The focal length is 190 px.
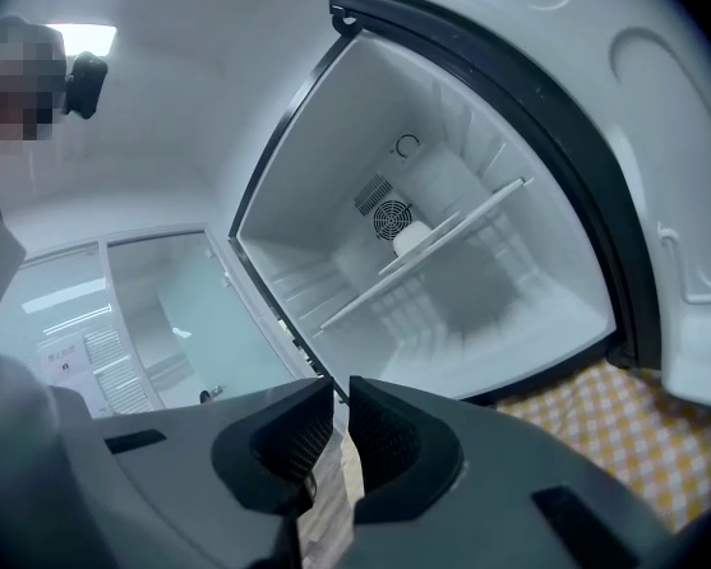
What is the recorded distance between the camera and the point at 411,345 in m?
0.429

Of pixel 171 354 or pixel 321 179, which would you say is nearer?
pixel 321 179

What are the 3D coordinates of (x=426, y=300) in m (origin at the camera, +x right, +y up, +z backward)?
(0.153, -0.034, -0.404)

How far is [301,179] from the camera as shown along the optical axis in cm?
29.6

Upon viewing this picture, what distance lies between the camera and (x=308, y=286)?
37.1cm

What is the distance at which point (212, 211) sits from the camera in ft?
5.206

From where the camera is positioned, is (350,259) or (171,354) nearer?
(350,259)

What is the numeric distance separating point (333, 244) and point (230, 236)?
9.26 inches

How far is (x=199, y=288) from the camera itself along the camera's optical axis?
1.286 meters

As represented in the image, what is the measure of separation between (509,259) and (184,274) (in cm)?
190.9

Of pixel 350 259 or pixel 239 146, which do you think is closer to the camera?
pixel 350 259

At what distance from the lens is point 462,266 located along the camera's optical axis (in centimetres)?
35.0

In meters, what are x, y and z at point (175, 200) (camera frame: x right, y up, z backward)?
(-1.719, 0.822, -1.336)

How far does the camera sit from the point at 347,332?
14.71 inches

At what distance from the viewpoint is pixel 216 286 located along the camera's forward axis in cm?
138.4

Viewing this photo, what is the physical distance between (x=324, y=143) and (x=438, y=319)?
39.5 centimetres

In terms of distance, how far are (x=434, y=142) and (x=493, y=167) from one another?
0.506 feet

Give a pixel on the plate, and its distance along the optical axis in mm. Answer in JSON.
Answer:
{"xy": [411, 236], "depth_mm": 275}
